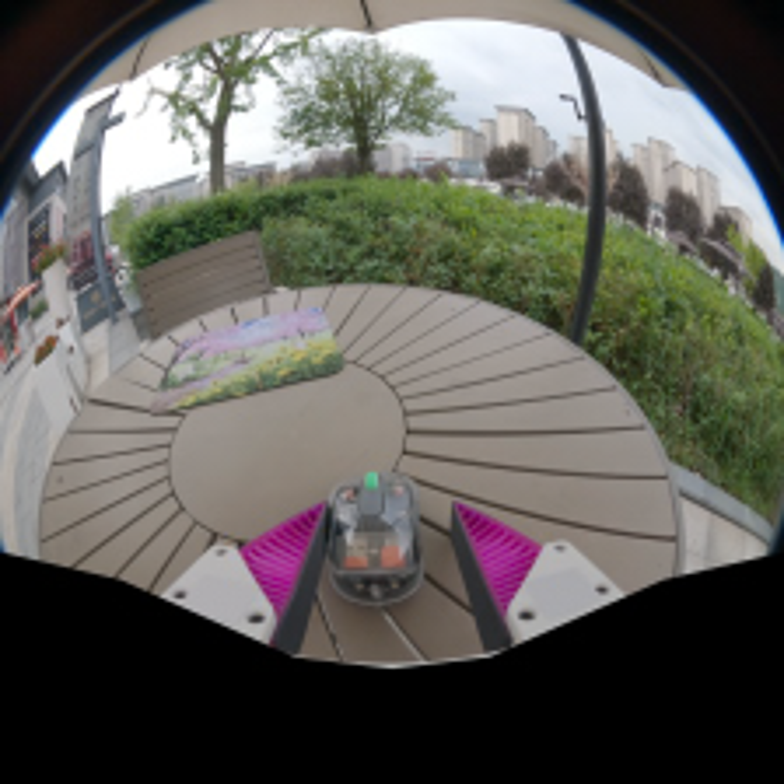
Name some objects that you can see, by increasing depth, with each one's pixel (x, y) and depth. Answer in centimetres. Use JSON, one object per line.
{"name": "colorful floral placemat", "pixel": [288, 348], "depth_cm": 40.7}
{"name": "brown wooden chair", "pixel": [173, 292], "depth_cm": 82.2}

